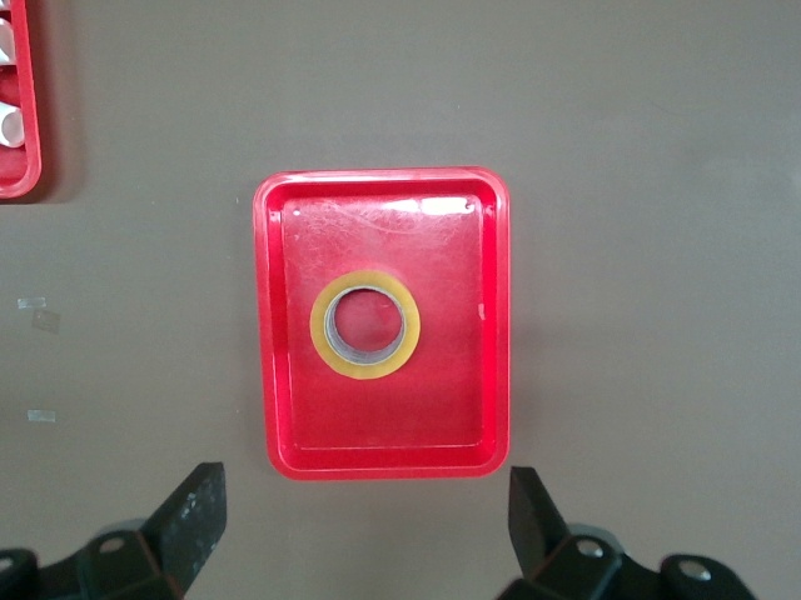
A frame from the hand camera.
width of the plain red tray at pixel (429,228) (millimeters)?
266mm
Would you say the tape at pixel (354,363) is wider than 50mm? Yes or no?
Yes
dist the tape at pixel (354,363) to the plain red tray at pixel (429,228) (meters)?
0.167m
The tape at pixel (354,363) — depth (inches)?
19.6in
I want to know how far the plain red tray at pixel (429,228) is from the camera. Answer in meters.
0.531m
